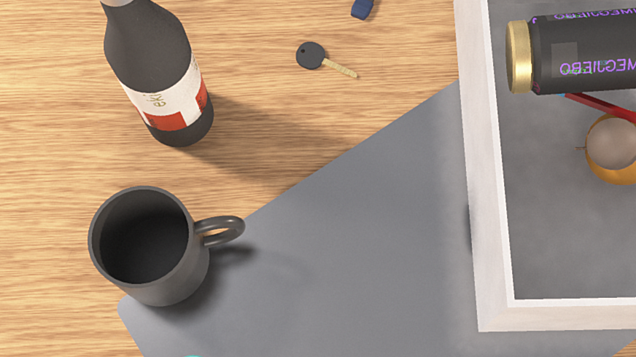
At what distance from the camera does the spot at pixel (422, 28) appear, in metres? A rough figure will do. Return JSON.
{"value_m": 0.74}
Now determine: the key at (318, 59) or the jar at (578, 52), which is farther from the camera? Return JSON.
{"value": "key"}
Find the depth of the plug at (362, 6). In metres, please. A rough figure will do. Return JSON.
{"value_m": 0.74}
I'd like to know which is nearer the camera: the spot at pixel (547, 27) or the spot at pixel (554, 97). Return JSON.
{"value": "spot at pixel (547, 27)"}
How far into the scene is the mug at (154, 244), counting from the camera, in metres? A rough figure will do. Return JSON.
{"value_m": 0.68}
Find the distance between the spot at pixel (459, 127) and the camera. In metres, please. A rough figure will do. Return JSON.
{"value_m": 0.71}
Please report the distance between the lens and the spot at pixel (402, 354). In metres, please. A rough figure will do. Return JSON.
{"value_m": 0.65}
I want to know how far the mug at (154, 244) is from the plug at (362, 6). In metres, please. A rough figure will do. Return JSON.
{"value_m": 0.28}
